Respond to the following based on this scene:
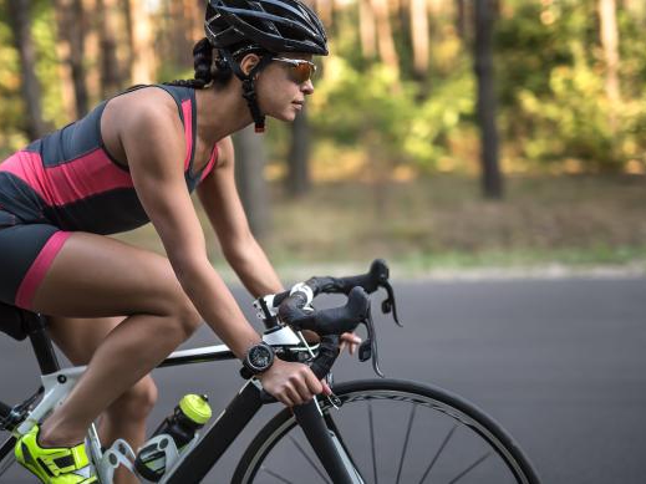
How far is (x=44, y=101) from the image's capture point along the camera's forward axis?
19.8 metres

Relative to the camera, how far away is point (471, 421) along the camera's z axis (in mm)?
2108

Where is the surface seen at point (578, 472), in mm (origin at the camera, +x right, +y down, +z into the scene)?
(1066, 962, 3615)

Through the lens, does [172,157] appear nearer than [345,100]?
Yes

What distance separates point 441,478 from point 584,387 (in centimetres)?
190

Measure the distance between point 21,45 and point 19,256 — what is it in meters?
11.3

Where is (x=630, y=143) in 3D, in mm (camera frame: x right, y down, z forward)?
(4952, -1584, 13959)

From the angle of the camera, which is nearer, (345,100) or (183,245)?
(183,245)

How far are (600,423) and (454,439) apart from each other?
1.95 meters

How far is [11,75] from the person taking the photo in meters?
16.9

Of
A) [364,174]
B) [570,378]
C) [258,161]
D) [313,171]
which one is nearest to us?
[570,378]

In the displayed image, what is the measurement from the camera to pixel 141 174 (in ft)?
6.83

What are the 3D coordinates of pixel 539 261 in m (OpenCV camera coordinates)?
(2.25, 0.21, 8.97)

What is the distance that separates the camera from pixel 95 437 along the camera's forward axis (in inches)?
95.4

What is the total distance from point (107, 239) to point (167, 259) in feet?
0.59

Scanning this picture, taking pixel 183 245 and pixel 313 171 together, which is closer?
pixel 183 245

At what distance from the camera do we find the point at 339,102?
555 inches

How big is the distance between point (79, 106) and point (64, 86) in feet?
18.7

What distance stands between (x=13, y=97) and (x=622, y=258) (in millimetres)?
12725

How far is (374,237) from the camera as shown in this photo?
1224cm

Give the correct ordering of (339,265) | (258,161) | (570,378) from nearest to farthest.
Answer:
(570,378) < (339,265) < (258,161)

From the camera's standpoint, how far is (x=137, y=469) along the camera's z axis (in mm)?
2318

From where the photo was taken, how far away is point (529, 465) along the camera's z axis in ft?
6.94
